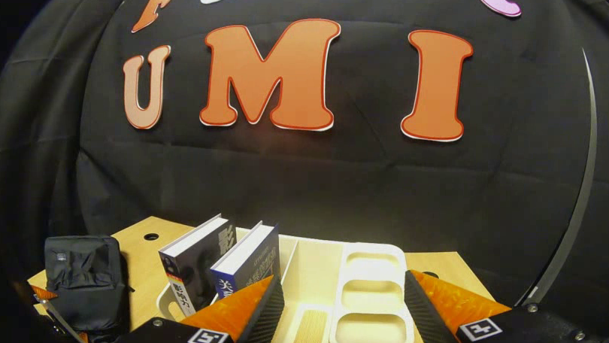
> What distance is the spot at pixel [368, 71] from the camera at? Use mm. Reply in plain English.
From the viewpoint of this photo, the spot at pixel [368, 71] is 466 millimetres away.
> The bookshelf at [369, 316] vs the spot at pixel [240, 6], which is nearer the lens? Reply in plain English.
Looking at the bookshelf at [369, 316] and the spot at pixel [240, 6], what sits nearer the lens is the bookshelf at [369, 316].
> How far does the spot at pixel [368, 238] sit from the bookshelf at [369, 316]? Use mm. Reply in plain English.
Straight-line distance, the bookshelf at [369, 316] to the spot at pixel [368, 238]: 411 millimetres.
